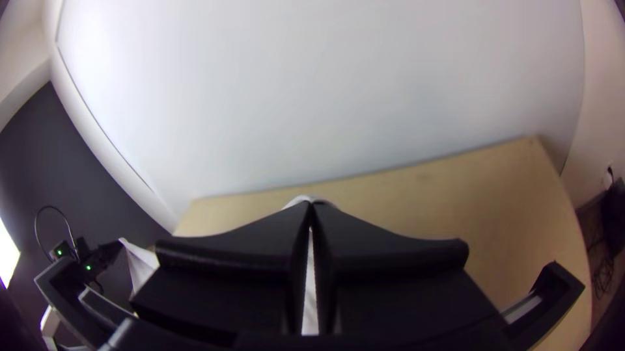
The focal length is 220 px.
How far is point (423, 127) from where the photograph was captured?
1.493 feet

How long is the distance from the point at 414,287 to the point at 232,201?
0.773m

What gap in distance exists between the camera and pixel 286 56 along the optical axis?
0.421 metres

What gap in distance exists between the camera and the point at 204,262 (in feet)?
0.119

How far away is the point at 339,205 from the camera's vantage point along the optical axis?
1.660 feet

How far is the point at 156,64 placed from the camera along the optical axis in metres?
0.475

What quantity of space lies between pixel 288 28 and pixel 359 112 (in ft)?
0.754

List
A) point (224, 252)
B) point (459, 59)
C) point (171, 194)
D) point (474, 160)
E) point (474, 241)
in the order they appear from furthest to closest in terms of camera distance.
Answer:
point (171, 194) → point (474, 160) → point (459, 59) → point (474, 241) → point (224, 252)

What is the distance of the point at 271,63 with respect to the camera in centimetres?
43.6

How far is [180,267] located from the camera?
0.037 metres

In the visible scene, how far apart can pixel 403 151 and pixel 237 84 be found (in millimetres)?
419

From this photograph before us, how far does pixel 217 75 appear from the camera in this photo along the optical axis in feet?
1.555

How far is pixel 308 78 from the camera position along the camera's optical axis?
0.443 metres

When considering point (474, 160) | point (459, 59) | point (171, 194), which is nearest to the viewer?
point (459, 59)

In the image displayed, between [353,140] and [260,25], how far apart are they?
1.070ft

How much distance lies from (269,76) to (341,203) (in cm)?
33.1

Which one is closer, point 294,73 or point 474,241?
point 474,241

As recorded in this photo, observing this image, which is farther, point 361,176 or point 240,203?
point 240,203

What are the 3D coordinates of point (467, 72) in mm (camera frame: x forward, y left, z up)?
(353, -315, 154)

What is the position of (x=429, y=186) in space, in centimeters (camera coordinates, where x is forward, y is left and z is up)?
(42.0, -24.8, -8.1)

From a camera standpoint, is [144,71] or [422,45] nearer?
[422,45]

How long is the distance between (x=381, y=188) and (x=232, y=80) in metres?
0.421

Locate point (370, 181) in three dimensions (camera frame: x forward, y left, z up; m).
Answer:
(0.519, -0.142, -0.078)
